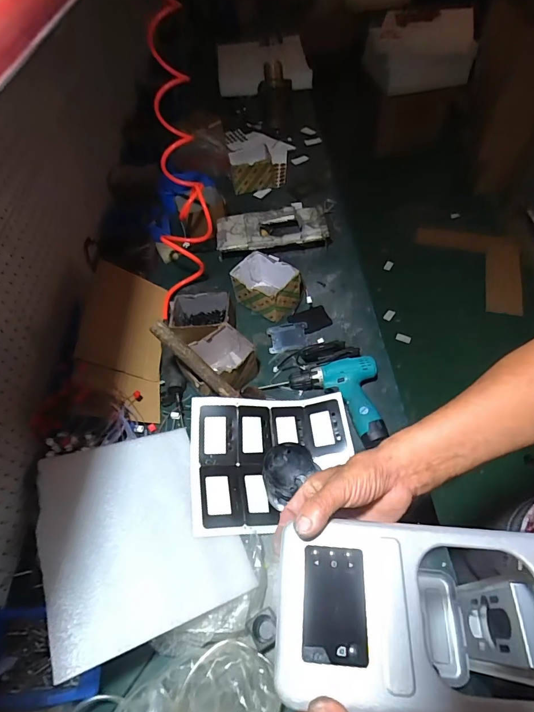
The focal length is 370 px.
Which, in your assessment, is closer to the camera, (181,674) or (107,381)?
(181,674)

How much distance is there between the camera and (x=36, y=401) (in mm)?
742

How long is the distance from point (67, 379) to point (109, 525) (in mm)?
302

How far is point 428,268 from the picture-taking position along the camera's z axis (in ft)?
6.737

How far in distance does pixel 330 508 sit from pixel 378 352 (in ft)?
1.834

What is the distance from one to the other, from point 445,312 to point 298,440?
151.6 centimetres

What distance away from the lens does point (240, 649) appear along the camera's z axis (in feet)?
1.750

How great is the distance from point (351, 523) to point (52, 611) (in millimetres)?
406

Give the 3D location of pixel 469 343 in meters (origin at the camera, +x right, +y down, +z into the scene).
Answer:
(0.991, -0.058, 1.785)

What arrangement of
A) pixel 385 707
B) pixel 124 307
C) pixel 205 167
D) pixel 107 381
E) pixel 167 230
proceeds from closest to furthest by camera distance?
pixel 385 707
pixel 107 381
pixel 124 307
pixel 167 230
pixel 205 167

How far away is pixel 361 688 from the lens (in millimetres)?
270

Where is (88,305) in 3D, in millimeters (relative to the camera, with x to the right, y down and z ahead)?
(-436, -122, 923)

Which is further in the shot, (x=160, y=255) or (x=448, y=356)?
(x=448, y=356)

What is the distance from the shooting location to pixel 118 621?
486 millimetres

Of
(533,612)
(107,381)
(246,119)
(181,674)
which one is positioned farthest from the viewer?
(246,119)

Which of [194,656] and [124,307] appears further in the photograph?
[124,307]

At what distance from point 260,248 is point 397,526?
2.752ft

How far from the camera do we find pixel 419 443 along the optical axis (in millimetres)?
372

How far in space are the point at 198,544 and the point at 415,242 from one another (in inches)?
79.28

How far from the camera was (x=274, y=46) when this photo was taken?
1.667m

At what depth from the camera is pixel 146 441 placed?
0.686 meters

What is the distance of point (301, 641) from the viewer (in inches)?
11.43

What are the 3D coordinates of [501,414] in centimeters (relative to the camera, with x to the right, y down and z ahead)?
(23.8, 6.0, 36.9)
